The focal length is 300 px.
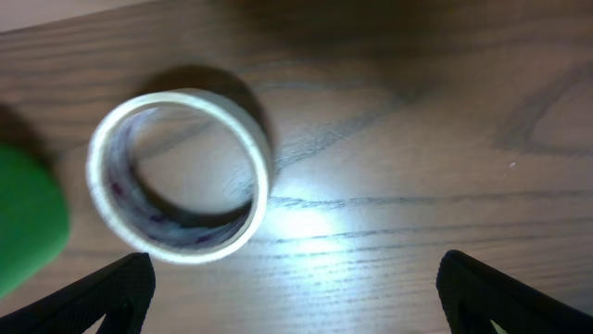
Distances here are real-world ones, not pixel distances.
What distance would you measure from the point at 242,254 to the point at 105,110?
0.11 m

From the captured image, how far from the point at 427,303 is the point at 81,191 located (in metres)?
0.23

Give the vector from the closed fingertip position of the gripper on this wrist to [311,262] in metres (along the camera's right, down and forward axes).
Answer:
(0.011, 0.024, 0.090)

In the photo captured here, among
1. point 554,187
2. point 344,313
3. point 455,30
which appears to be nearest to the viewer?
point 455,30

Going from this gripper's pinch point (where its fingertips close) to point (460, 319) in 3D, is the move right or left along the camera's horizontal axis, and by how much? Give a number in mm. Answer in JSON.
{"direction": "right", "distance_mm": 45}

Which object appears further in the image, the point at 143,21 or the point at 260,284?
the point at 260,284

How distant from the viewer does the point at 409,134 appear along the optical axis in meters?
0.16

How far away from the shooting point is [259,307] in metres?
0.20

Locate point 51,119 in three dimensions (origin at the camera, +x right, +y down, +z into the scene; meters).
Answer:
(-0.135, -0.026, 0.166)

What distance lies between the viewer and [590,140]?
153 mm

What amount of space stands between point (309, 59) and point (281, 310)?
0.16m

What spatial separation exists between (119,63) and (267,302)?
0.17m

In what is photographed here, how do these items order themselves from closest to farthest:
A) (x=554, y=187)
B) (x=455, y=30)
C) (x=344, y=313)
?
(x=455, y=30), (x=554, y=187), (x=344, y=313)

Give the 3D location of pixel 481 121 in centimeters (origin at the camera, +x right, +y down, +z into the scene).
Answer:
(9.6, -2.3, 15.4)

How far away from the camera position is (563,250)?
173 mm

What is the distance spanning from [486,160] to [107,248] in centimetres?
23.2

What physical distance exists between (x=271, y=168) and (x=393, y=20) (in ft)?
0.31

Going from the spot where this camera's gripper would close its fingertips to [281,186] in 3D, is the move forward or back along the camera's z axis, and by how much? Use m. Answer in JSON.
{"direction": "forward", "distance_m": 0.076}

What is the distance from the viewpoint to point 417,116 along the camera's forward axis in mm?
155

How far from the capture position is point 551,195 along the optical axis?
163 mm

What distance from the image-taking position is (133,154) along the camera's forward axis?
0.556 feet

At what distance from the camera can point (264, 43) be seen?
5.80 inches

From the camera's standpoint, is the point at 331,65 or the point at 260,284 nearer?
the point at 331,65

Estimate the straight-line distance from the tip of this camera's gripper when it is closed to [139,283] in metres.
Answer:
0.05

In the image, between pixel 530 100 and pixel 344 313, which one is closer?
pixel 530 100

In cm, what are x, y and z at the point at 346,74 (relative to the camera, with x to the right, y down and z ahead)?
(2.7, -4.5, 15.0)

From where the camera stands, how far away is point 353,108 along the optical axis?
155mm
